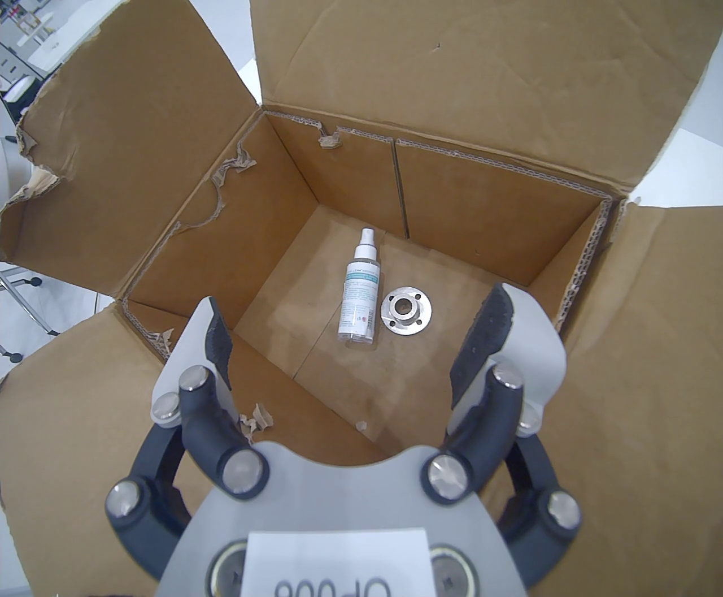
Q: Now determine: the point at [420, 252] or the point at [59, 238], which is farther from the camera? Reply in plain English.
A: The point at [420, 252] is deeper.
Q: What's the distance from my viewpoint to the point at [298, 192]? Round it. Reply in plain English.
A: The depth is 35 cm.
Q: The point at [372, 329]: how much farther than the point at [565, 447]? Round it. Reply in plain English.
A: Just about 19 cm.
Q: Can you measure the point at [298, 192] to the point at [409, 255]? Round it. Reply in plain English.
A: Somewhere around 16 cm.
